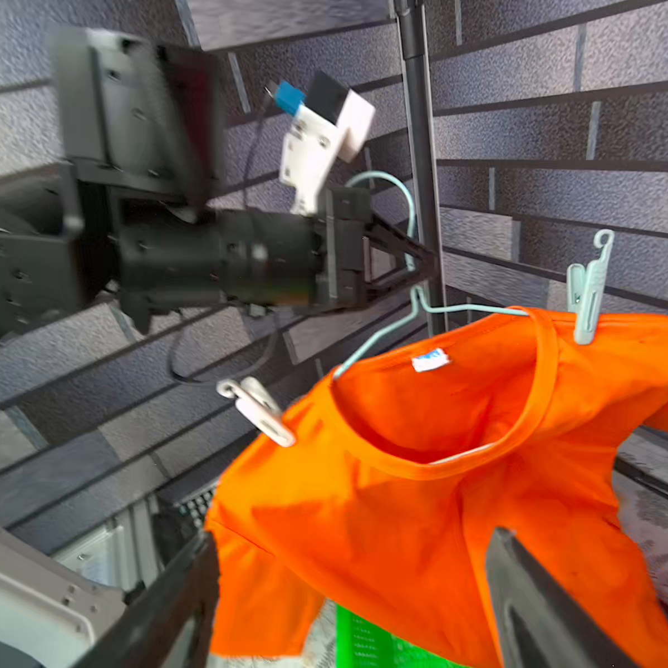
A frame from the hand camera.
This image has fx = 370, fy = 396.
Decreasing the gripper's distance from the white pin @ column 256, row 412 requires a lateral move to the left.
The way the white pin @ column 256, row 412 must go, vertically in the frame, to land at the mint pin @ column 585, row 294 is up.
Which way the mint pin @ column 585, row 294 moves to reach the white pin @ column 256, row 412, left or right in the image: left.
